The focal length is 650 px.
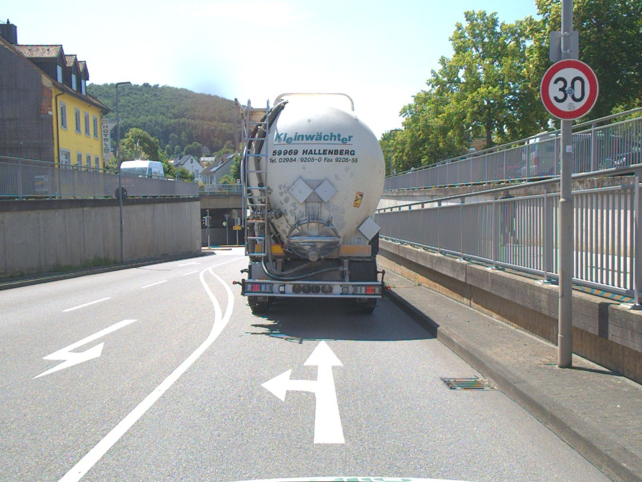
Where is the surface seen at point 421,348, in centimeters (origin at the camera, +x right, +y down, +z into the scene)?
(140, 142, 900)

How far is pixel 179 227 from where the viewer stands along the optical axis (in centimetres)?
4649

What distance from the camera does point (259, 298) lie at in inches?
481

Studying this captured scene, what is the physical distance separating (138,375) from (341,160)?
16.1ft

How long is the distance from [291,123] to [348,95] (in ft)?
3.88

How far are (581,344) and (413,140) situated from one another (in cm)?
4445

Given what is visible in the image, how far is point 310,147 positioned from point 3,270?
1387 centimetres

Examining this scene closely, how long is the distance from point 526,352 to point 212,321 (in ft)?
19.4

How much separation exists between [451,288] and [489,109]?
22760mm

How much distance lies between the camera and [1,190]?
20.2m

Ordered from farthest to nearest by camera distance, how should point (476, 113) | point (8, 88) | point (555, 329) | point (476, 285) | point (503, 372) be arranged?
point (8, 88) → point (476, 113) → point (476, 285) → point (555, 329) → point (503, 372)

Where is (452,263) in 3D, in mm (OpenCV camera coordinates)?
(2790, 450, 13739)

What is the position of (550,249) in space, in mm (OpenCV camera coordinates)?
(3017, 110, 8484)

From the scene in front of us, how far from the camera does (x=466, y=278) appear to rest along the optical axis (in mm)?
12616

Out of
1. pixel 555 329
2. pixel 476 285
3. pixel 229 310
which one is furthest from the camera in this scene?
pixel 229 310

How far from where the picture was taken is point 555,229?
8.41 m

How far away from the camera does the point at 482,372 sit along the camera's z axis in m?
7.36

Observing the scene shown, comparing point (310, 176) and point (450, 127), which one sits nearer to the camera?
point (310, 176)

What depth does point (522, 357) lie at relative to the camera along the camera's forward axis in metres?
7.47

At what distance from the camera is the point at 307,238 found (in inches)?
399

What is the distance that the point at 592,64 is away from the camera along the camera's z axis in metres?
6.49

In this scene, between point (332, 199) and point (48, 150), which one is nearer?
point (332, 199)

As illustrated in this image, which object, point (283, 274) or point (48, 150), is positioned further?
point (48, 150)
